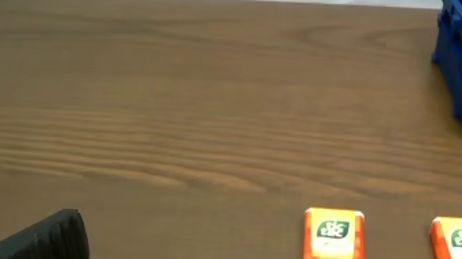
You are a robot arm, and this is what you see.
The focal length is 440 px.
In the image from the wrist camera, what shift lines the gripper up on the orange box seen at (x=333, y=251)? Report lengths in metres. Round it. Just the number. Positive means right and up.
[0.02, -0.14]

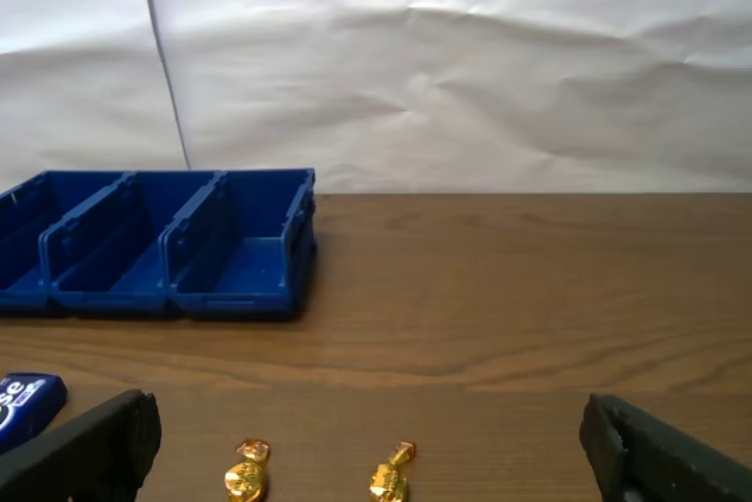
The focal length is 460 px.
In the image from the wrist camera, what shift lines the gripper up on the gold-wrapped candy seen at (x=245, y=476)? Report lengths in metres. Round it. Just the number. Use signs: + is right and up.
[-0.08, -0.16]

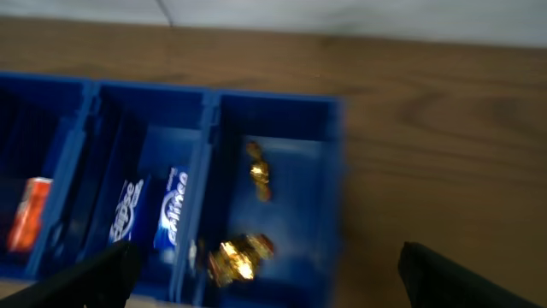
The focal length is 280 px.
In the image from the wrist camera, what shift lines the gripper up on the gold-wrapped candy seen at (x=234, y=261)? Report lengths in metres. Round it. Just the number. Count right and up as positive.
[-0.03, -0.12]

